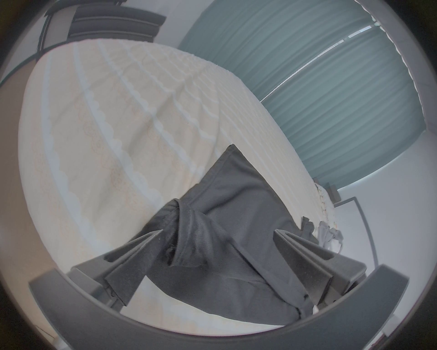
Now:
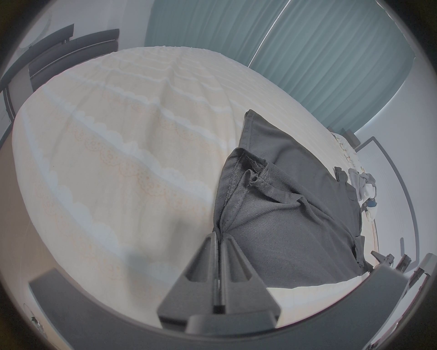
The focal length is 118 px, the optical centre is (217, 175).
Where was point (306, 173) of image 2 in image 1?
[264, 215]
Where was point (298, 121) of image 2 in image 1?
[282, 165]
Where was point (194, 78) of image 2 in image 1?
[199, 98]
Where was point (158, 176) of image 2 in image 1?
[128, 176]
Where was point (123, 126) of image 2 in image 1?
[118, 123]
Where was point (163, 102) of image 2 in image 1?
[159, 114]
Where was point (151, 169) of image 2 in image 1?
[124, 168]
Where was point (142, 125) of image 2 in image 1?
[132, 129]
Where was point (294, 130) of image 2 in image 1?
[272, 173]
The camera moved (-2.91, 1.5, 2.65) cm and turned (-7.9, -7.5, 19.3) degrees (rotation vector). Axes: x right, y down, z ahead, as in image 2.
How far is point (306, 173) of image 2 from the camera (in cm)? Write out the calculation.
In image 1: (264, 215)
Lens distortion: too large to triangulate
Depth ≈ 20.5 cm
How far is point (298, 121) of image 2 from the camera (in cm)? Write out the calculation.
In image 1: (282, 165)
Lens distortion: too large to triangulate
Depth ≈ 41.3 cm
